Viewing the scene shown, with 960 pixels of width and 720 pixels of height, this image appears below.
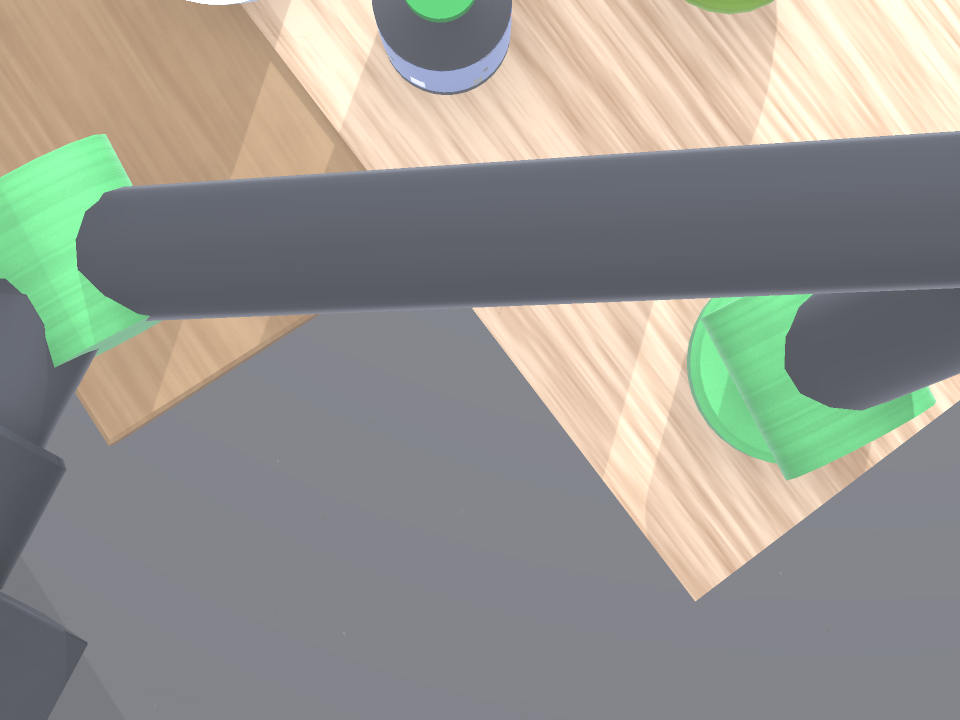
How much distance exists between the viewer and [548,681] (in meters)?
2.313

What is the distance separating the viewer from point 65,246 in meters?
1.238

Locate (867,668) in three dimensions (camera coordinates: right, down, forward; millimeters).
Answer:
(271, 216, 2312)

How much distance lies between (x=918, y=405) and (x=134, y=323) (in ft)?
0.991

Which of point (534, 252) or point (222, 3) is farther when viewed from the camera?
point (222, 3)

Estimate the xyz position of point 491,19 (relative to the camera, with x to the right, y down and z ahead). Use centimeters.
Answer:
(0.5, -13.4, 130.4)

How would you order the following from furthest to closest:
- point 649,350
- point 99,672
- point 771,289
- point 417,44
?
point 99,672
point 649,350
point 417,44
point 771,289

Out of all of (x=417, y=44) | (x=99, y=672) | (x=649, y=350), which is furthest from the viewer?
(x=99, y=672)

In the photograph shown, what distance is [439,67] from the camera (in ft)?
4.328

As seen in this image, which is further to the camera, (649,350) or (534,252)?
(649,350)

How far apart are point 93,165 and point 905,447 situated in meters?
1.160

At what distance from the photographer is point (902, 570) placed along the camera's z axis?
7.587 feet

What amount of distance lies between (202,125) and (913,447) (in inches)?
38.60

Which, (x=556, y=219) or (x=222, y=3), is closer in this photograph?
(x=556, y=219)

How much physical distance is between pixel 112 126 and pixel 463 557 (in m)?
0.914

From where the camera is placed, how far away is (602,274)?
3.704 ft

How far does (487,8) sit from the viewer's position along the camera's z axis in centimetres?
129.7

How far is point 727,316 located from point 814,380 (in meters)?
0.046

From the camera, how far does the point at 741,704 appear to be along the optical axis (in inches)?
91.03

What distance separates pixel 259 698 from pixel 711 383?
3.183ft

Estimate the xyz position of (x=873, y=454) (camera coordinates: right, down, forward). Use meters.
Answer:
(0.171, 0.041, 1.439)

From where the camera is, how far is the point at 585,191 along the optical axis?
3.704 ft

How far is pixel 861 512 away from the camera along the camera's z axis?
7.589ft
